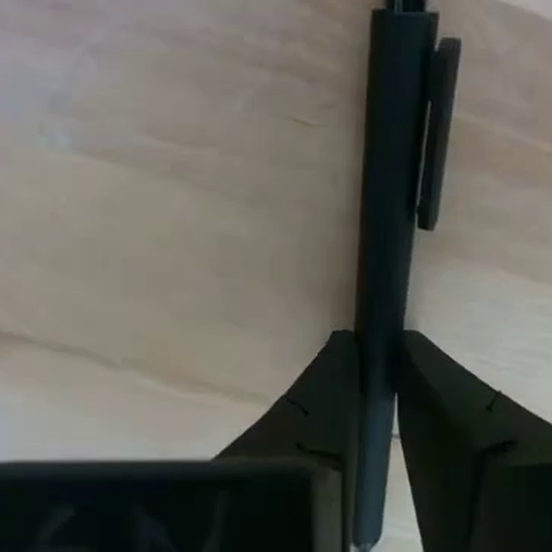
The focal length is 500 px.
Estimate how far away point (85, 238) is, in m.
0.089
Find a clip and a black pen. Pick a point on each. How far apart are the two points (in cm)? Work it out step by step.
Clip: at (434, 140), depth ≈ 8.3 cm
Black pen: at (391, 170), depth ≈ 8.4 cm
Difference across the image ≈ 0.9 cm
Depth difference = 8.4 − 8.3 = 0.1 cm
Distance = √(difference across the image² + depth difference²) = √(0.9² + 0.1²) = 0.9 cm
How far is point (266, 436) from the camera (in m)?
0.062
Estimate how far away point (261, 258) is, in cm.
9.3
